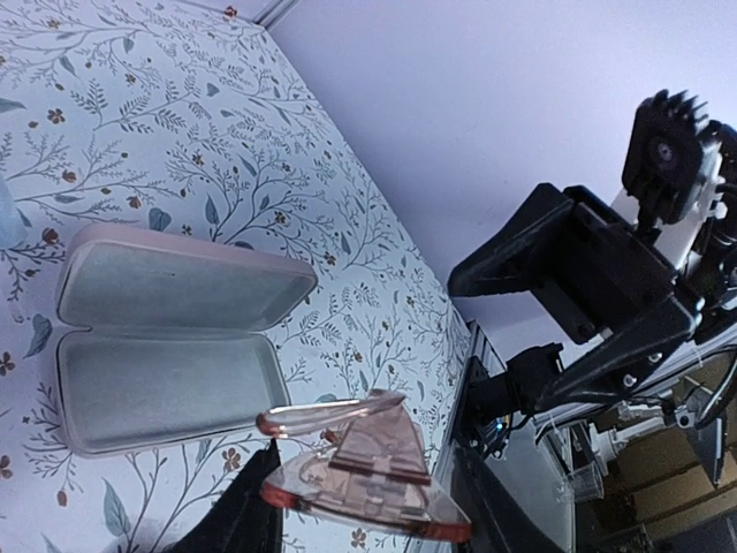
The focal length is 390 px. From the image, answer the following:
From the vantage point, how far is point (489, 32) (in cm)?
55.8

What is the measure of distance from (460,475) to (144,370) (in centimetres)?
20.3

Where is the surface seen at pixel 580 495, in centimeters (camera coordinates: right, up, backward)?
(47.5, -49.5, -67.8)

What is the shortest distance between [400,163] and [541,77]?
0.963ft

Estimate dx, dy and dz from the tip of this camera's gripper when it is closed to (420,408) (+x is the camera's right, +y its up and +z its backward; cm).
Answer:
(6.5, -10.9, -34.4)

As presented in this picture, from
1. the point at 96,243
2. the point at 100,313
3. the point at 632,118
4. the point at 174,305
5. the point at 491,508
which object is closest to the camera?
the point at 491,508

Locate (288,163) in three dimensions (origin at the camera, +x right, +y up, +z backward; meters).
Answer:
(-0.096, 0.135, -0.471)

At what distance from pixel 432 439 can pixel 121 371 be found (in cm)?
34.7

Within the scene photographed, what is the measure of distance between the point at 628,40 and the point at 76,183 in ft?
2.487

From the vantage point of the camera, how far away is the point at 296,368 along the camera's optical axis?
12.58 inches

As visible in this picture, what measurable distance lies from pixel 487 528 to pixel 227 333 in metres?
0.245

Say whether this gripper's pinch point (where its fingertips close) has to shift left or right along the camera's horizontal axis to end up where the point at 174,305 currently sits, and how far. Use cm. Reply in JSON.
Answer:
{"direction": "left", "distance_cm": 11.2}

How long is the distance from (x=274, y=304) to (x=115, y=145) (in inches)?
7.38

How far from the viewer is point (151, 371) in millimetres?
214

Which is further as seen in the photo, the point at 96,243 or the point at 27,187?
the point at 27,187

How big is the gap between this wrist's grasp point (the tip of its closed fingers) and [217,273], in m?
0.148

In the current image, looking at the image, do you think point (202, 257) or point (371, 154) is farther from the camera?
point (371, 154)

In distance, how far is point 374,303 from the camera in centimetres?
47.1

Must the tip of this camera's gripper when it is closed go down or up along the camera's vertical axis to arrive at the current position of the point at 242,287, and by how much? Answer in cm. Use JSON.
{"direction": "up", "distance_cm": 4.2}

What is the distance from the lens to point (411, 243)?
664 millimetres

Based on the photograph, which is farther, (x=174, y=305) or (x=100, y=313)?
(x=174, y=305)

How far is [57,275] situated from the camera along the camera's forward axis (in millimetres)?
188

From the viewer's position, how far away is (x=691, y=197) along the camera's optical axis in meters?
0.118

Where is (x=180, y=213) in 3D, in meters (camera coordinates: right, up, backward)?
(-0.151, 0.047, -0.294)

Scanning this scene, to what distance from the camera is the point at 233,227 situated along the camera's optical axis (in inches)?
13.33

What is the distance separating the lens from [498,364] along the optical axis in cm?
73.1

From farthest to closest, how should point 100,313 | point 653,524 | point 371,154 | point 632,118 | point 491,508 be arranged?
point 653,524
point 371,154
point 632,118
point 100,313
point 491,508
